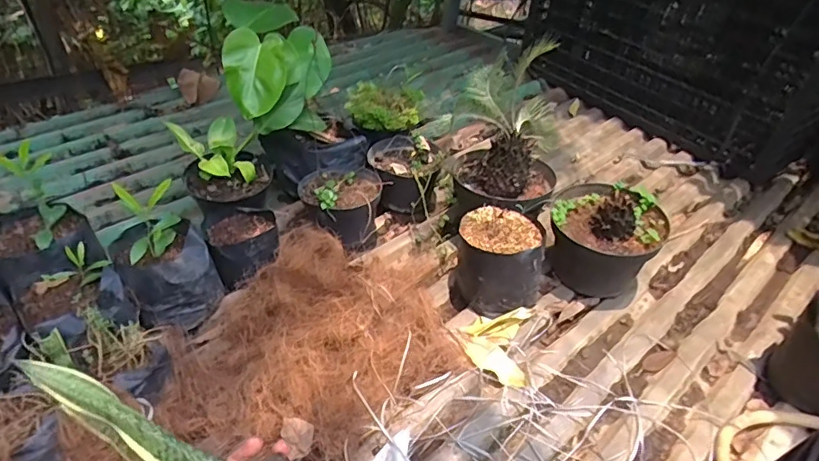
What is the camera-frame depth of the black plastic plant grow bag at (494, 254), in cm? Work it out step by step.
Edges: (494, 205), (494, 317)
Real span across the line of sight ≈ 21.2 cm
Apparent span = 317 − 205 = 112 px
Focal length ≈ 520 px
Depth = focal length × real span ÷ apparent span = 520 × 21.2 ÷ 112 = 98.4 cm
